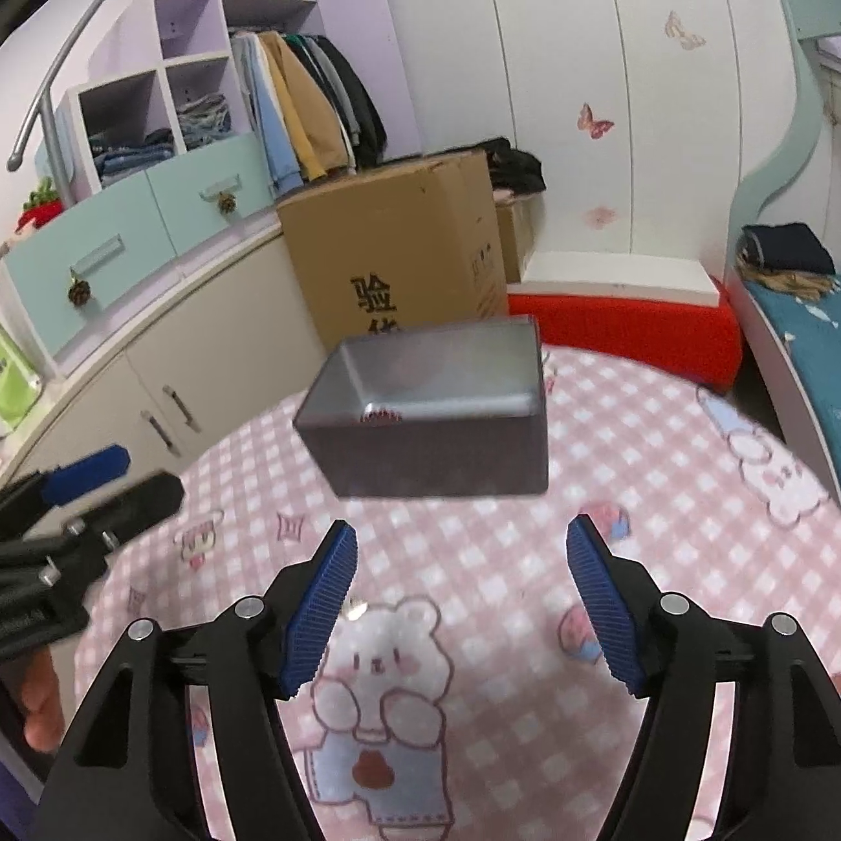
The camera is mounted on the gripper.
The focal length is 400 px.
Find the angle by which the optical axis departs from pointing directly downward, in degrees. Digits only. 50
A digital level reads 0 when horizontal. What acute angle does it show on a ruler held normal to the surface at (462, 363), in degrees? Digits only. 2
